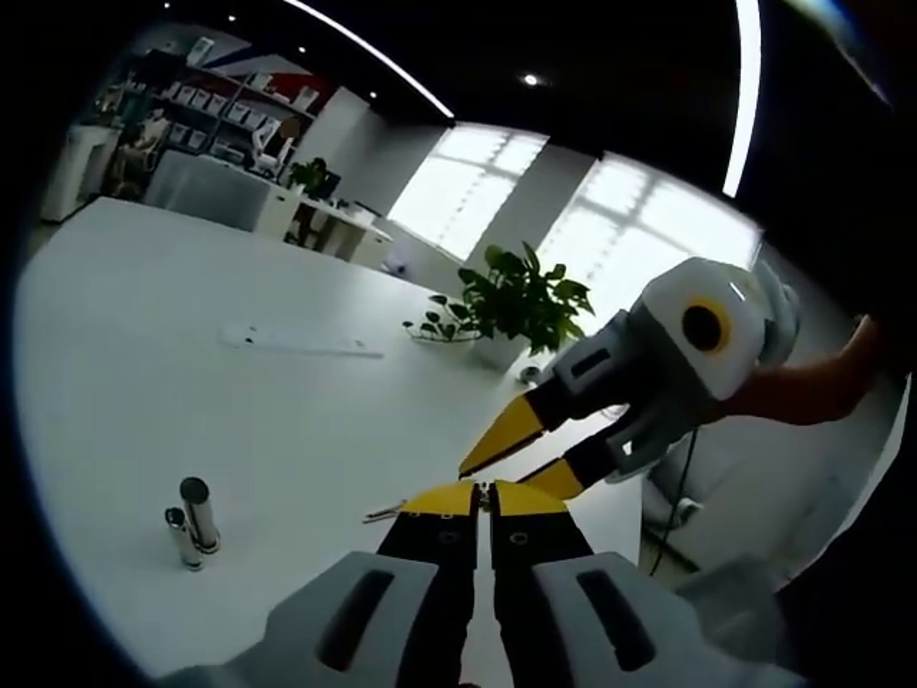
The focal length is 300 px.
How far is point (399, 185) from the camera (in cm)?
389.7
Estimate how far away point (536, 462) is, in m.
0.51
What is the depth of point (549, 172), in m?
2.70
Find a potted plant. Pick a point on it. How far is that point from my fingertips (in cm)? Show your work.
Where the fingertips would meet: pixel (487, 491), depth ~ 11.6 cm
Potted plant: pixel (513, 307), depth ~ 79.8 cm
Ahead = object depth - fingertip depth = 79.8 - 11.6 = 68.2 cm
Right of the fingertips ~ 8.8 cm
Down from the fingertips ~ -17.1 cm
Straight-line distance = sqrt(ahead**2 + right**2 + down**2) = sqrt(68.2**2 + 8.8**2 + (-17.1)**2) = 70.9 cm
